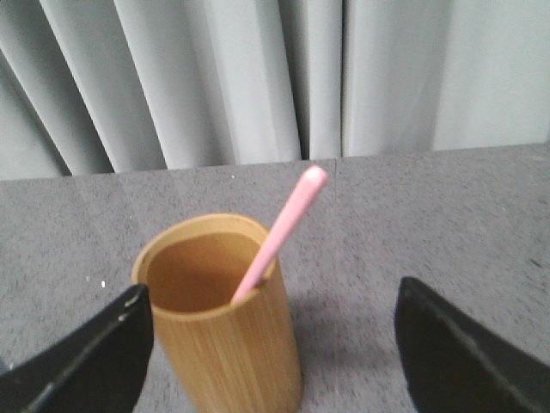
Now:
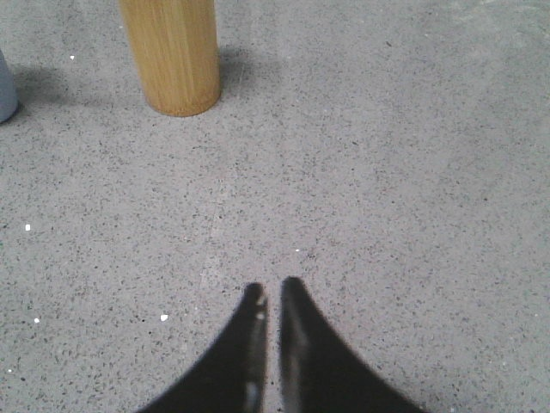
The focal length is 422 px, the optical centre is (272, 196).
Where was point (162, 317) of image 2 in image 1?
out of view
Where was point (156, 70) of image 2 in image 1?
[216, 404]
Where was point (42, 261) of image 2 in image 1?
out of view
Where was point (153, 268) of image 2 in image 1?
out of view
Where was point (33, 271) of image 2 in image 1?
out of view
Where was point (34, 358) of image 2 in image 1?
out of view
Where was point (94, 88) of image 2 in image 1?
hidden
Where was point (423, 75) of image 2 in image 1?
out of view
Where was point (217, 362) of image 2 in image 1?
on the gripper
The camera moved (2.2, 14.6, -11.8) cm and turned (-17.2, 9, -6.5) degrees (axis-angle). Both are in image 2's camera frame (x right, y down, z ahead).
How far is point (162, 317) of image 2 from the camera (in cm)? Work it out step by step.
In image 1: out of view, so can't triangulate
Depth ≈ 30.2 cm
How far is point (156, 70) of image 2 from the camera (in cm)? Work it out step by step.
In image 1: (216, 404)
Lens distortion: small
With the camera's turn undone = (216, 404) rotated by (17.2, -9, 6.5) degrees = (139, 257)
Parallax in y = 257 - 70 = 187 px
Pixels from centre = 257 - 196 = 61 px
Depth = (focal length * move down - pixels from centre * move ahead) / parallax = (422 * 14.6 - 61 * (-11.8)) / 187 = (6161.2 - (-719.8)) / 187 = 6881 / 187 = 36.8 cm
